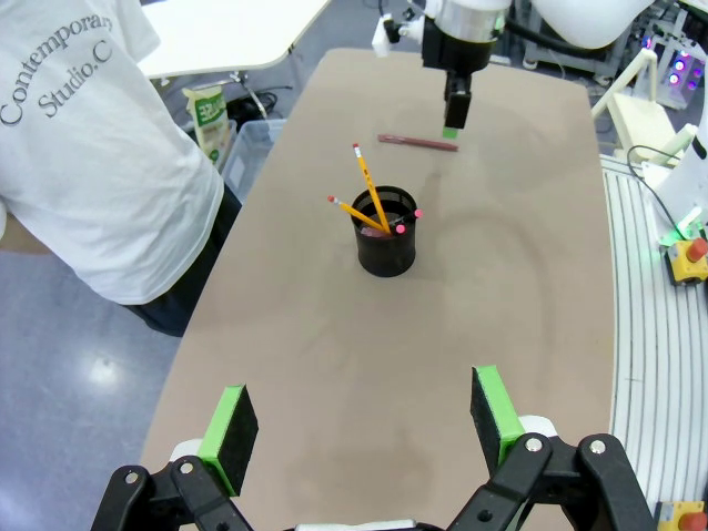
Pixel (x=147, y=237) appears at a camera distance of 62.1 centimeters.
Pixel (x=430, y=277) sits 55.5 centimeters from the camera.
The distance between the lens and pixel (x=453, y=236) is 58.3 centimeters.
Checking pixel (x=269, y=17) against pixel (x=392, y=222), the one with less depth is pixel (x=392, y=222).
Pixel (x=137, y=166) has a depth from the camera of 55.7 centimeters.
Pixel (x=436, y=269) is at a depth of 55.9 centimeters.
